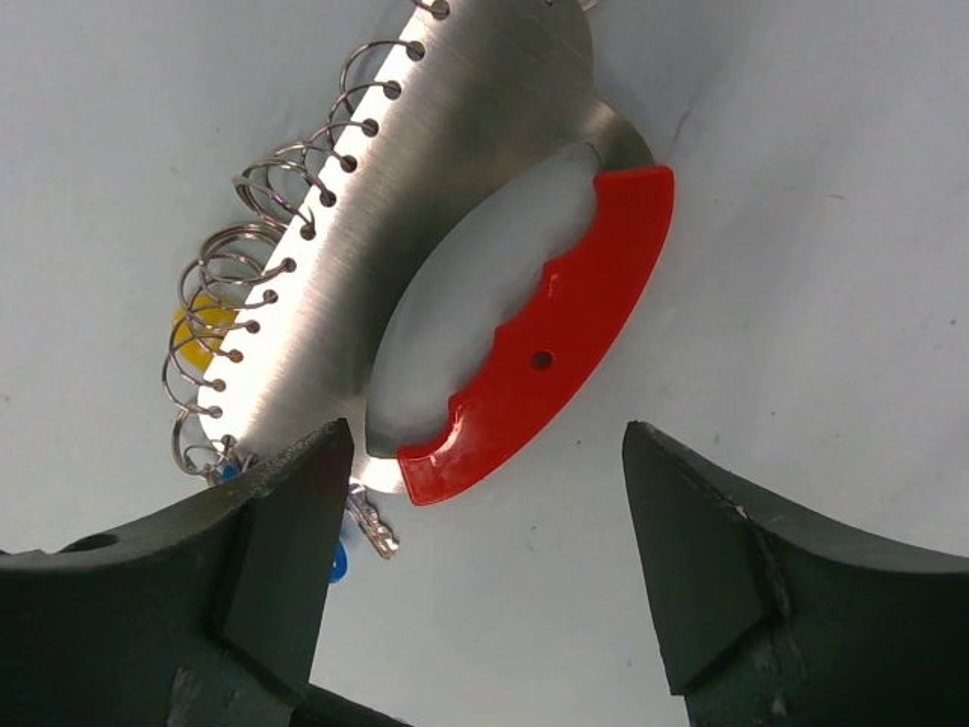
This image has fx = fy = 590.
Which side of the yellow tag at [214, 314] is its far side from the gripper, left or right, as the camera sees it? Return JSON. Answer: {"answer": "left"}
A person stands across from the camera looking straight at it. To that person, is the yellow tag at [214, 314] on the right or left side of the silver key at [365, 514]? Return JSON. Answer: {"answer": "right"}
